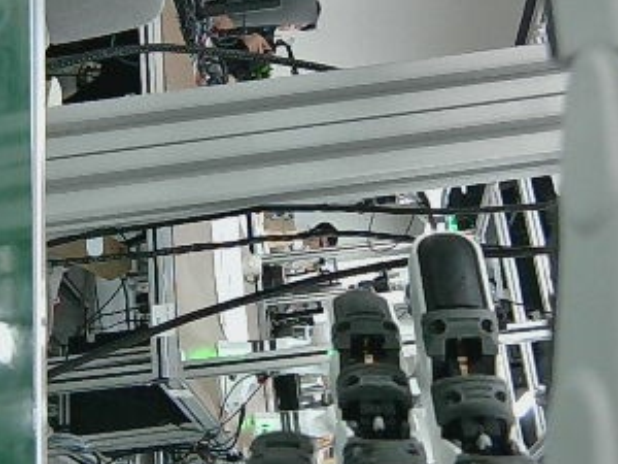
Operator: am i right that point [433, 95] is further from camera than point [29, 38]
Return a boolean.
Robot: true
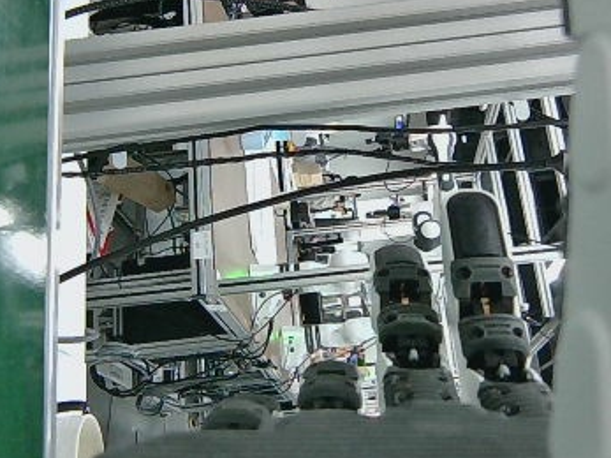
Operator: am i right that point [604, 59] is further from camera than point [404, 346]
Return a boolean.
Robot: false
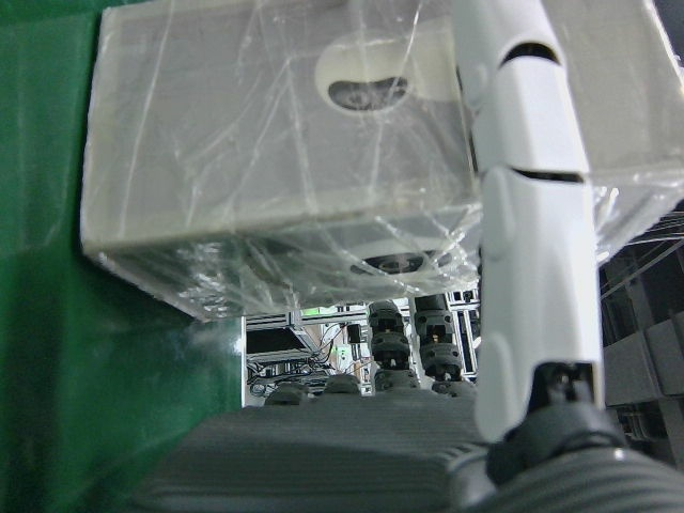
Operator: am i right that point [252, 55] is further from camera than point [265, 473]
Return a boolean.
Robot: true
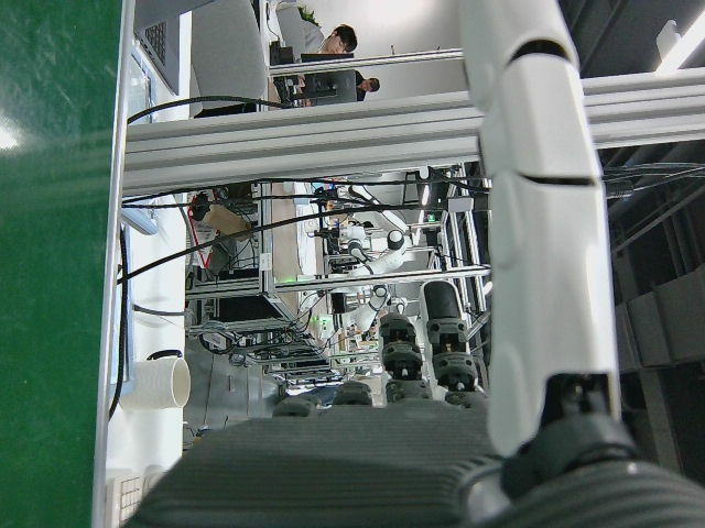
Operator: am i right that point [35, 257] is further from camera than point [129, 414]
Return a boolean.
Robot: false
